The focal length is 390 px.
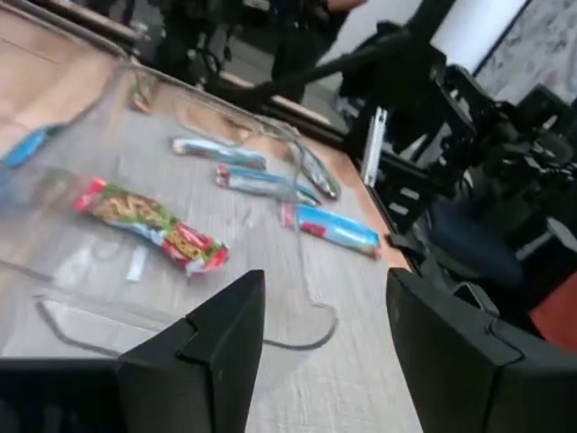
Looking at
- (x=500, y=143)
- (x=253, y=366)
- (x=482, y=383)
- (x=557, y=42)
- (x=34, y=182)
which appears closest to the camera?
(x=482, y=383)

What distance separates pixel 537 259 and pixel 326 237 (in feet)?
6.238

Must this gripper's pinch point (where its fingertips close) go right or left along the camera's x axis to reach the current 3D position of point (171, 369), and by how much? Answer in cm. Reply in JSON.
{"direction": "left", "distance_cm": 2.8}

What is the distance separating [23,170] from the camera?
0.978ft

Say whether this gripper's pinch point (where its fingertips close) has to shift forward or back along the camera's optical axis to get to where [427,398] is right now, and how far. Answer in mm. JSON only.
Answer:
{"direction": "back", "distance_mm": 29}

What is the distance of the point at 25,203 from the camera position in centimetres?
28.5

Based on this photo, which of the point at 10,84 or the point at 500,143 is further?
the point at 500,143

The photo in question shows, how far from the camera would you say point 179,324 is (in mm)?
73

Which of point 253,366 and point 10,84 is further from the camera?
point 10,84

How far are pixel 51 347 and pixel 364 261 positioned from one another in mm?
333

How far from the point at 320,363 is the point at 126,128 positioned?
344 mm

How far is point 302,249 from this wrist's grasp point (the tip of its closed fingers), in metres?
0.312

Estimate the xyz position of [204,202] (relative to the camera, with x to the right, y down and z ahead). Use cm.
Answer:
(-8.8, -1.4, 41.1)

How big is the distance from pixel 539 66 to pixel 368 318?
2.566m

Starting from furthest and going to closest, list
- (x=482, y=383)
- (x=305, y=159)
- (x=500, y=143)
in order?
1. (x=500, y=143)
2. (x=305, y=159)
3. (x=482, y=383)

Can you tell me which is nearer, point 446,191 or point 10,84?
point 10,84

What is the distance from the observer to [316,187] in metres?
0.570

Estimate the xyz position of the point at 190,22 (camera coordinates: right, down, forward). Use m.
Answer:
(-0.152, -0.302, 0.608)

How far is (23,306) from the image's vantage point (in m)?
0.230

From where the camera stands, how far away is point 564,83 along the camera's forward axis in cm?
214.4

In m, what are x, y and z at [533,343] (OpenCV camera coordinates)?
(0.041, 0.021, 0.063)

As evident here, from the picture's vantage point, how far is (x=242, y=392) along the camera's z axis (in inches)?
3.13

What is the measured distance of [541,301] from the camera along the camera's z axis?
1790 millimetres

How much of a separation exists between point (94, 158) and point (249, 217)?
16.5 cm

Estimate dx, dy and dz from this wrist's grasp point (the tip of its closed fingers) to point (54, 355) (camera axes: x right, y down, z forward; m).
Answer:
(-0.142, 0.057, 0.106)

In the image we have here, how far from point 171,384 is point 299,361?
266mm

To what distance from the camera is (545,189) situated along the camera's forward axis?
683 mm
